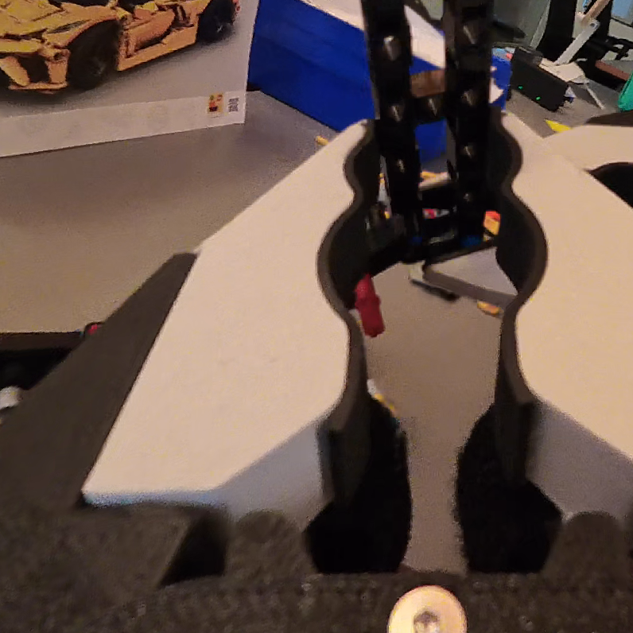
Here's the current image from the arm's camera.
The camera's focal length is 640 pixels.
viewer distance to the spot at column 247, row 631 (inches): 2.3
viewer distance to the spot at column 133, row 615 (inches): 2.4
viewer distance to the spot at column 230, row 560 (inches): 2.7
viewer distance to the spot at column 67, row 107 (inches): 16.2
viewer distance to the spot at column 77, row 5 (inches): 14.8
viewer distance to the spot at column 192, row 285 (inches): 3.7
